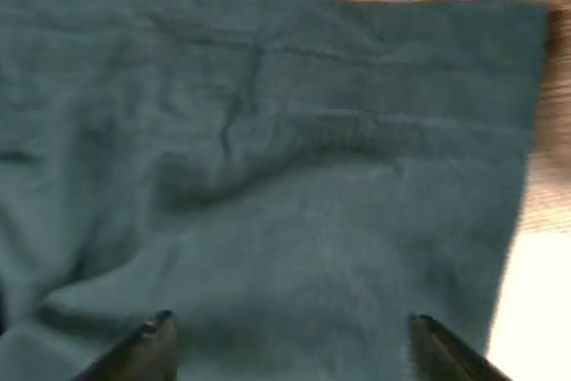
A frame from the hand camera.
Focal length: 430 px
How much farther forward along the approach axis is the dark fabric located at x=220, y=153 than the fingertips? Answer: Close to 0.094 meters.
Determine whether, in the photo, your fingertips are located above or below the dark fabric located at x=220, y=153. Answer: In the photo, the fingertips are below the dark fabric located at x=220, y=153.
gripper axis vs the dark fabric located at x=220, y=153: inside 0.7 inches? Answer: No
